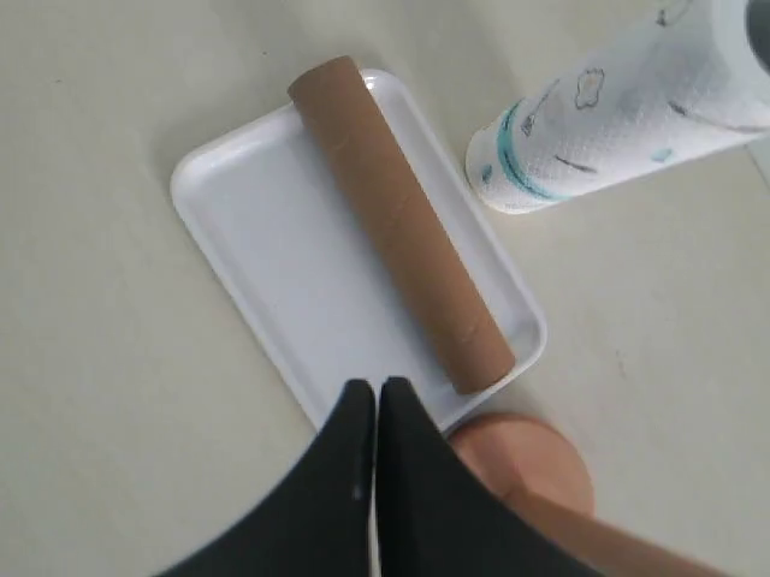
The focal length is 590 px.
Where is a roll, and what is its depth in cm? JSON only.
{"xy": [345, 123], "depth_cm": 38.8}
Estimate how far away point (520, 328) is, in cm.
46.4
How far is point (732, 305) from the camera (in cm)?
53.1
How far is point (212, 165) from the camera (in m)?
0.41
